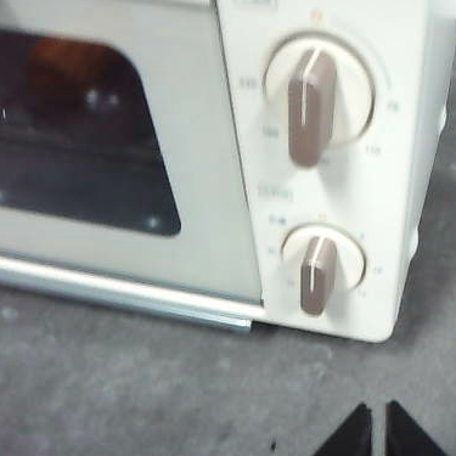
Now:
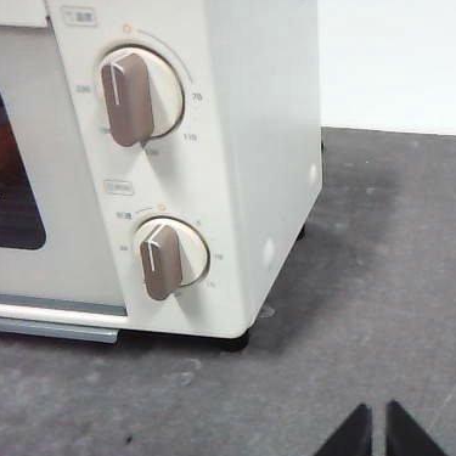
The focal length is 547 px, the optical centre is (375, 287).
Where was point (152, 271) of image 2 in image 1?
[310, 291]
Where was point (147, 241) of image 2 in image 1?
[310, 262]
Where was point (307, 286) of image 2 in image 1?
[429, 252]
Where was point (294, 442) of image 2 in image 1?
out of view
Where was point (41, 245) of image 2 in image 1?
[175, 232]
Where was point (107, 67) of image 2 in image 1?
[298, 82]
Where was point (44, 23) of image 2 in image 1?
[206, 0]
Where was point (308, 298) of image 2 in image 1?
[432, 270]
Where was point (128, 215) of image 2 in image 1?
[282, 221]
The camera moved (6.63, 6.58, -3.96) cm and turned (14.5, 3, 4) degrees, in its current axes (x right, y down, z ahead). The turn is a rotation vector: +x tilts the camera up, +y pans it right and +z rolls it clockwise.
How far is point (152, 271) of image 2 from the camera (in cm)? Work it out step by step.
In image 1: (310, 291)
Lens distortion: small
Corrected for the turn = (310, 291) rotated by (-14.5, -3, -4) degrees = (283, 439)
Parallax in y = 439 − 271 = 168 px
Pixels from centre = 439 − 287 = 152 px
Depth = (focal length × move down − pixels from centre × move ahead) ÷ parallax = (547 × 6.58 − 152 × (-3.96)) ÷ 168 = (3599.26 − (-601.92)) ÷ 168 = 4201.18 ÷ 168 = 25.0 cm
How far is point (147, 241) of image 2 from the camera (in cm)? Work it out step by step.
In image 1: (310, 262)
Lens distortion: small
Corrected for the turn = (310, 262) rotated by (-14.5, -3, -4) degrees = (282, 408)
Parallax in y = 408 − 241 = 167 px
Pixels from centre = 408 − 287 = 121 px
Depth = (focal length × move down − pixels from centre × move ahead) ÷ parallax = (547 × 6.58 − 121 × (-3.96)) ÷ 167 = (3599.26 − (-479.16)) ÷ 167 = 4078.42 ÷ 167 = 24.4 cm
